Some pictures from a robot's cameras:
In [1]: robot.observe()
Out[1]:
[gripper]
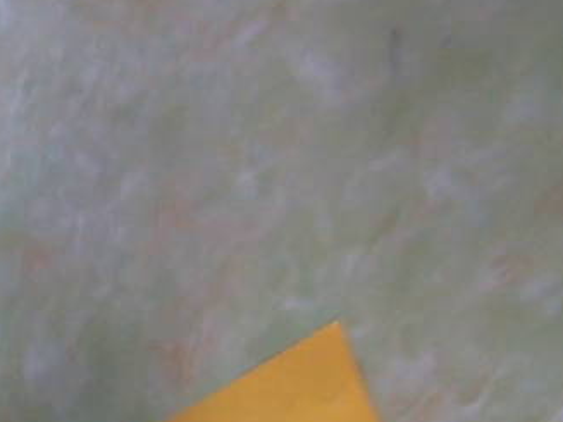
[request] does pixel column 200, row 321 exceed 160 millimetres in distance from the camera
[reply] Yes
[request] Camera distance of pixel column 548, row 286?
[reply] About 214 millimetres
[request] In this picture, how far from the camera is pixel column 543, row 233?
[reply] About 218 millimetres
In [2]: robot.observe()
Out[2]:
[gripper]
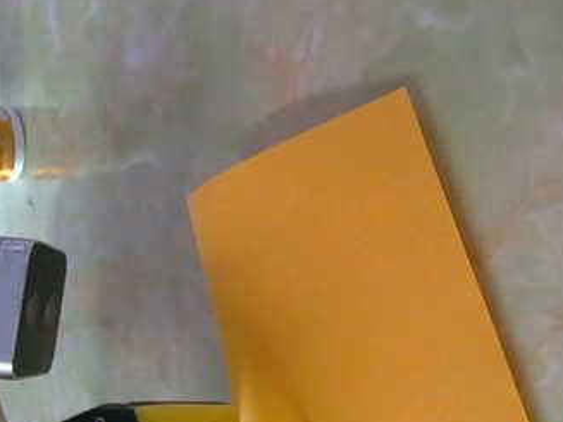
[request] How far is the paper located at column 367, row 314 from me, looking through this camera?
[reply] About 205 millimetres
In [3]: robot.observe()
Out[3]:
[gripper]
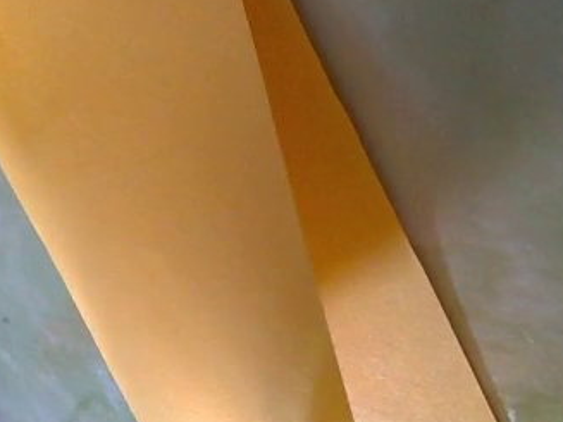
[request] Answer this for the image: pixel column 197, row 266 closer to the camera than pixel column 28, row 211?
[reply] Yes
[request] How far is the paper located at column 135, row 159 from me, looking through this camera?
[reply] About 118 millimetres
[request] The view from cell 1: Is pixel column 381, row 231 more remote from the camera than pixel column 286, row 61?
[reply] No
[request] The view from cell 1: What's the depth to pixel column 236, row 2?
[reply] About 328 millimetres
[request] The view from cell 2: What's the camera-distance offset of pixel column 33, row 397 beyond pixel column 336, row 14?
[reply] About 274 millimetres
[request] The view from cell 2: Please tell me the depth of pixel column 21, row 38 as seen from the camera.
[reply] About 449 millimetres
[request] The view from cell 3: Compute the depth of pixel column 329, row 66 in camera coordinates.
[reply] About 79 millimetres
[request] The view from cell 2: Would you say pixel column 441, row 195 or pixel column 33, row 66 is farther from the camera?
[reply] Pixel column 33, row 66
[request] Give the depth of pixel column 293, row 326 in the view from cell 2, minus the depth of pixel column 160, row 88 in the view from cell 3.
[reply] 122 millimetres
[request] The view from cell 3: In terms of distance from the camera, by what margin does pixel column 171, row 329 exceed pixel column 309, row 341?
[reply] About 32 millimetres
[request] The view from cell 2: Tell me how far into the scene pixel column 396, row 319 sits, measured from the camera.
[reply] About 200 millimetres
